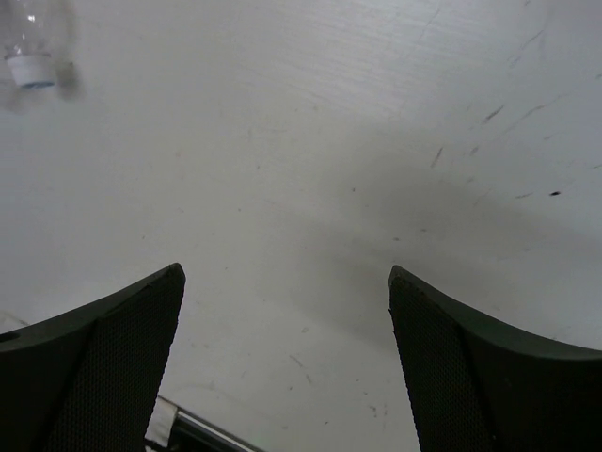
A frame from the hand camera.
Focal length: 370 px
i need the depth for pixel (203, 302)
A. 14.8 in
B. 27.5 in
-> A.
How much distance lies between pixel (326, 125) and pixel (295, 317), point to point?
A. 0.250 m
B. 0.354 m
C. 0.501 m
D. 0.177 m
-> D.
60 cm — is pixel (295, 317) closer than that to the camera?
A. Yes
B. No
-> A.
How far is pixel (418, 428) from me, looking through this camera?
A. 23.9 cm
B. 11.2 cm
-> B.
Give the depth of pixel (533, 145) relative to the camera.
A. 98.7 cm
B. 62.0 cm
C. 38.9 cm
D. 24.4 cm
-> D.
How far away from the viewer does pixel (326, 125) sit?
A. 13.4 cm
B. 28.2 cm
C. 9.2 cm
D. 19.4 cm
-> B.
